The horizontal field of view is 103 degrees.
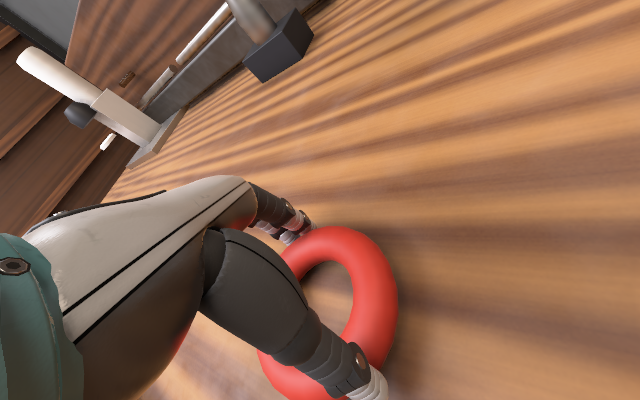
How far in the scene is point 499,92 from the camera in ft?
0.61

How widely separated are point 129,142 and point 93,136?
0.23 m

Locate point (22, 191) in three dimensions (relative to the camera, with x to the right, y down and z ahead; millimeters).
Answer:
(-1958, -56, 1687)

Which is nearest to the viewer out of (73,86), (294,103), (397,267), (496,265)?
(496,265)

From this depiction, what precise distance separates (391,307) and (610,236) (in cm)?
10.2

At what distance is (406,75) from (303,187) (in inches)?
6.20

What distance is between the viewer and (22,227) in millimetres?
1674

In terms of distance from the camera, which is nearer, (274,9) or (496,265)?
(496,265)

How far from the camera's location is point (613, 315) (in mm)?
101

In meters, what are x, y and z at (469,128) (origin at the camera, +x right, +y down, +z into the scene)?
(0.108, -0.052, 0.185)

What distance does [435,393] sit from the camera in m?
0.12

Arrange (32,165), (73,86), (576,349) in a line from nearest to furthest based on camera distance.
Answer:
(576,349) < (73,86) < (32,165)

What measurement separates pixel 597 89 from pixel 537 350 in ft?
0.49

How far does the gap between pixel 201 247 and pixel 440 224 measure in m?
0.14

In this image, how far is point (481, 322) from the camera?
125 millimetres

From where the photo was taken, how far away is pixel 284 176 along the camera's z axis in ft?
1.02

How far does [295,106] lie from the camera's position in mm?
401

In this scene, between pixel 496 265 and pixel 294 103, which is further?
pixel 294 103

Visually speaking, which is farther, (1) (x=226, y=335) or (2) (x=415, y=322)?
(1) (x=226, y=335)

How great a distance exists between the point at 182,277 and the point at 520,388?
0.453ft

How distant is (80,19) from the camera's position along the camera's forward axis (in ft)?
3.08

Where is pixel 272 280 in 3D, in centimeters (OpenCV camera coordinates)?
(-1.6, 2.7, 8.5)

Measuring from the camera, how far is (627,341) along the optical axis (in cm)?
9.6
